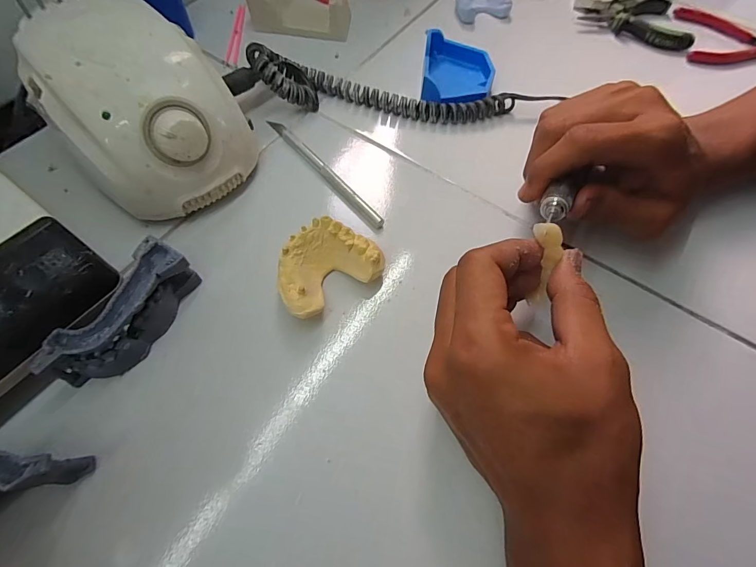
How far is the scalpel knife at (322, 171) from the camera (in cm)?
29.5
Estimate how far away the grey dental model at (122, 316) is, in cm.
22.0
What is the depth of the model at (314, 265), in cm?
24.5
